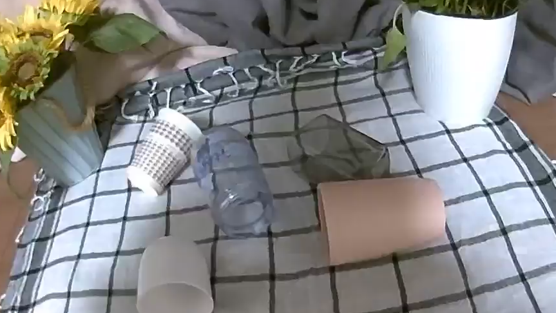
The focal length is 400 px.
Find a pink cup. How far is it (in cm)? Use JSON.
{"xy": [380, 218], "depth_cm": 32.9}
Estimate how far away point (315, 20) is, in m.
0.556
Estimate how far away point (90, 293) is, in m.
0.392
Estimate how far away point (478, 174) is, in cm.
41.7
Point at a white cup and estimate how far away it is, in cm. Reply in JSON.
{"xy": [174, 281], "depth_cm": 31.1}
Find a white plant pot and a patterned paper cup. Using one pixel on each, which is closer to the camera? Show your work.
White plant pot: pixel (459, 62), depth ≈ 40.1 cm
Patterned paper cup: pixel (163, 152), depth ≈ 45.2 cm
Depths: 40.1 < 45.2
Answer: white plant pot
